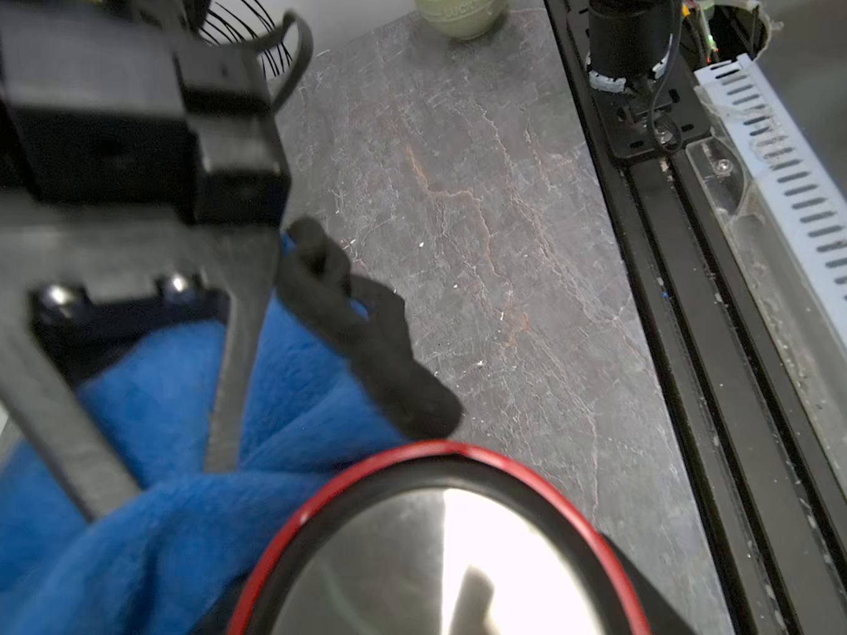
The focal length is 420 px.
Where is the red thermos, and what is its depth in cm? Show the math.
Position in the image: (442, 585)
Opposite edges: (258, 563), (621, 563)
Size in pixels = 621 − 258 = 363 px
True size ≈ 5.9 cm
Depth = focal length × true size / size in pixels = 420 × 5.9 / 363 = 6.8 cm
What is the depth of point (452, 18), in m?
0.445
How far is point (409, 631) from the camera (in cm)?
6.4
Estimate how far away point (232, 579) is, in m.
0.080
